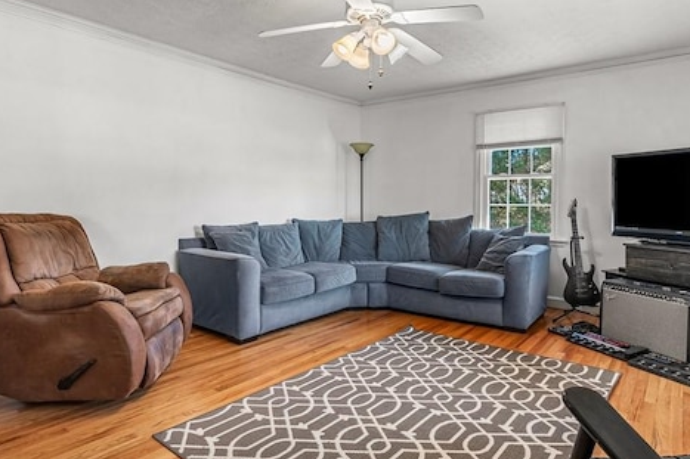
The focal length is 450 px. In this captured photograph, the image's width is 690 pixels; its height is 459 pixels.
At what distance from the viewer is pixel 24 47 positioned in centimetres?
306

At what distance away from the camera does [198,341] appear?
11.8ft

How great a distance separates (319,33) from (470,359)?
2682 mm

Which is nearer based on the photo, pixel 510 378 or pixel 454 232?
pixel 510 378

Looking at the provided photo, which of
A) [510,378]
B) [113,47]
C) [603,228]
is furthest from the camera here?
[603,228]

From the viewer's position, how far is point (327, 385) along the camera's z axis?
2727 mm

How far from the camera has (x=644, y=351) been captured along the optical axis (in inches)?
128

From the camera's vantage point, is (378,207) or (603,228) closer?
(603,228)

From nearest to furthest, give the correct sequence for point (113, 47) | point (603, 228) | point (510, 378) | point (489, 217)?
1. point (510, 378)
2. point (113, 47)
3. point (603, 228)
4. point (489, 217)

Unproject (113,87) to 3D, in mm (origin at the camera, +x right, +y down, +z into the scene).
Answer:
(-1857, -1139, 3548)

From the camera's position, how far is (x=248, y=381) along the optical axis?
2.82 meters

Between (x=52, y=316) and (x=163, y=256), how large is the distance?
1.62 meters

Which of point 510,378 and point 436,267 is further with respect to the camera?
point 436,267

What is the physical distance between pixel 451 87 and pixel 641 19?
215 centimetres

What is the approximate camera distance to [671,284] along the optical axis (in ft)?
10.9

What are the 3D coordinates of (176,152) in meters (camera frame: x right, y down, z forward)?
(-1.51, -0.70, 4.02)

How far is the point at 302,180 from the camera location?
5277 millimetres

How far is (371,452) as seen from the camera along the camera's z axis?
2.04 meters

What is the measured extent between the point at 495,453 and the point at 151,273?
7.57ft

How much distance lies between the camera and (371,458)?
78.7 inches

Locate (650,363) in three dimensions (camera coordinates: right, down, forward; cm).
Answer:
(204, 89, 306)

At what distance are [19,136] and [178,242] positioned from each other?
4.76 ft

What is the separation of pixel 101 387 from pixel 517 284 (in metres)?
3.00
